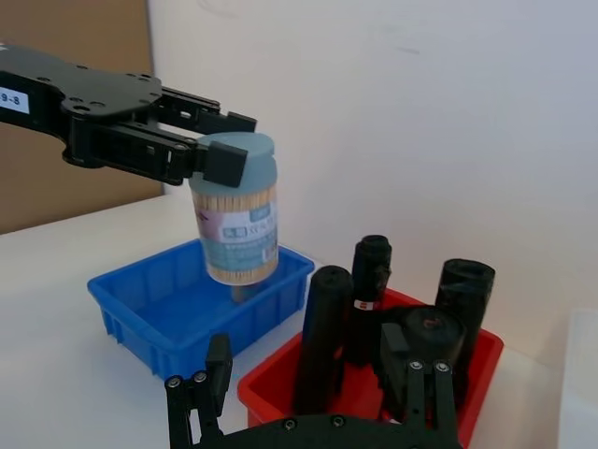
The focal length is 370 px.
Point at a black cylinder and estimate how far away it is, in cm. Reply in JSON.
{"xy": [331, 287], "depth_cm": 29.7}
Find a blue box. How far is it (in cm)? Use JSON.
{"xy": [163, 306], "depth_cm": 51.4}
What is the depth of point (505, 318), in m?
0.483
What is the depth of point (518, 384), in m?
0.434
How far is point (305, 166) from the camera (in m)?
0.623
